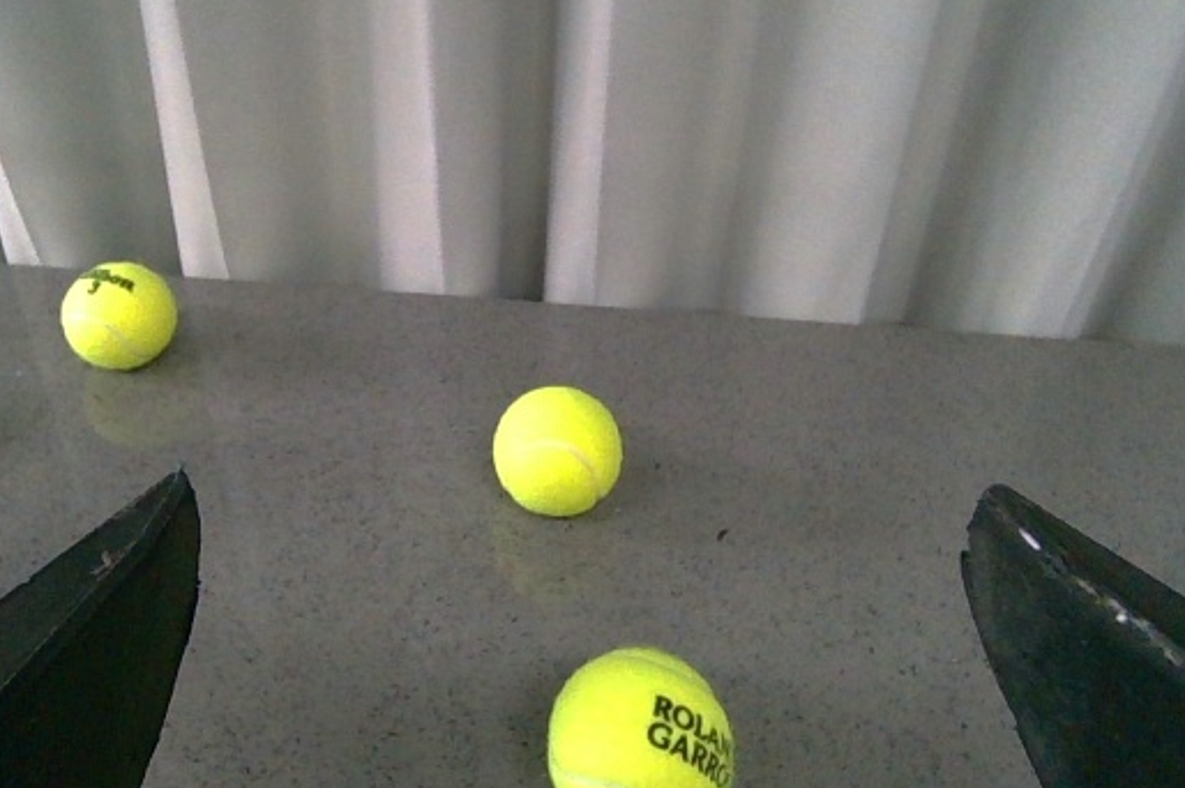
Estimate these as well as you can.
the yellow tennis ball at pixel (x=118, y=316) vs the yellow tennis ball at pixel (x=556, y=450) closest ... The yellow tennis ball at pixel (x=556, y=450)
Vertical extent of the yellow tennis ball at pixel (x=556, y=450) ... 61 mm
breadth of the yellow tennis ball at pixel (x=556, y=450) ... 65 mm
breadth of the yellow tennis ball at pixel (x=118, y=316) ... 68 mm
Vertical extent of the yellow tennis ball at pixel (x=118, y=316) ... 64 mm
